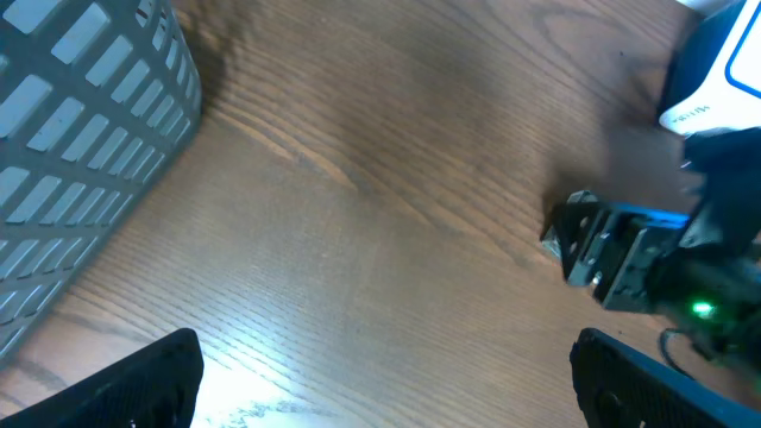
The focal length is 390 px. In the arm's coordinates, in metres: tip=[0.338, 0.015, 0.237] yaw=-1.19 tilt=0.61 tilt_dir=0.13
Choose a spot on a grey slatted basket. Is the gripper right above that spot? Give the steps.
Grey slatted basket: at (101, 81)
Spot straight below the gripper: (331, 291)
Gap right in the picture ~ -0.115 m
Gap up in the picture ~ 0.102 m
Picture right, in the arm's axes = (cos(yaw), sin(yaw)) = (cos(-1.19), sin(-1.19)) = (0.372, -0.928)
Picture up, in the arm's axes = (-sin(yaw), cos(yaw)) = (0.928, 0.372)
Move = gap right * picture right + gap up * picture up = -0.115 * (0.372, -0.928) + 0.102 * (0.928, 0.372) = (0.052, 0.145) m
New position = tip + move = (0.338, 0.015) + (0.052, 0.145) = (0.390, 0.160) m
Length of the move = sqrt(0.052**2 + 0.145**2) = 0.154 m
Lined up (within 0.02 m)? 0.154 >= 0.02, so no
